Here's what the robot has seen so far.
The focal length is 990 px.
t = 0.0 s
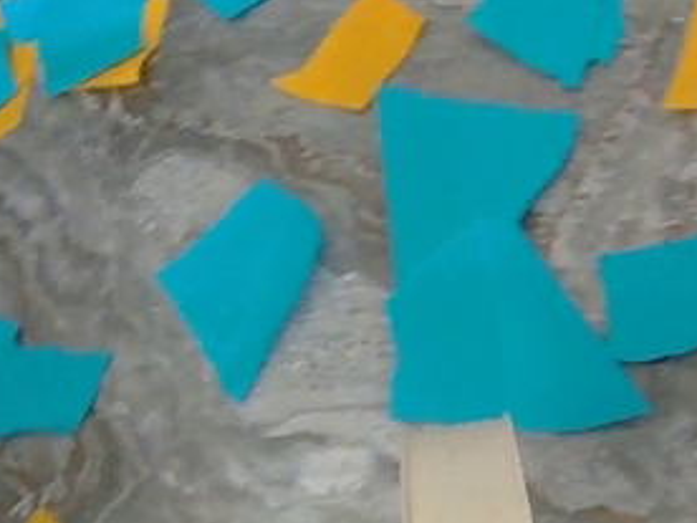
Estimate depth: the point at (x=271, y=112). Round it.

15 inches

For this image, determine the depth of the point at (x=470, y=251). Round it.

12 inches

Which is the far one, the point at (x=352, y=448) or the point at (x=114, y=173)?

the point at (x=114, y=173)

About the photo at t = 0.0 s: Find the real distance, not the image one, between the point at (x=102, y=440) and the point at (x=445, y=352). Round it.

5 inches

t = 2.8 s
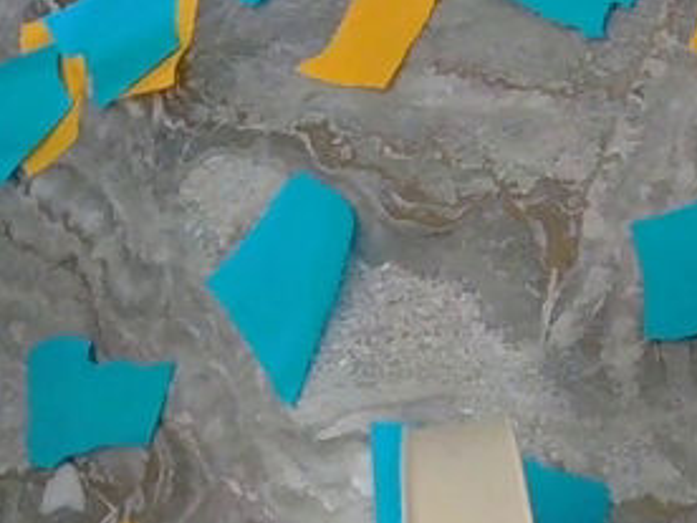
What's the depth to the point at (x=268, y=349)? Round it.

13 inches

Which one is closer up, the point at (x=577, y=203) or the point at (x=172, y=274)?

the point at (x=577, y=203)

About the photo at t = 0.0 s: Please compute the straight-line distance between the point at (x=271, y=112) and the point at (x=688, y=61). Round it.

6 inches

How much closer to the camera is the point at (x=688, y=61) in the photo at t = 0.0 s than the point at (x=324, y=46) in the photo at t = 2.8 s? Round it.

2 inches

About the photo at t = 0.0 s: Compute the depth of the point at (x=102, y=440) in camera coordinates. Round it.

13 inches

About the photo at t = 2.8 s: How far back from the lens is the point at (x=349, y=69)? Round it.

14 inches

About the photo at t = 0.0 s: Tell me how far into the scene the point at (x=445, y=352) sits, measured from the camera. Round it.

12 inches

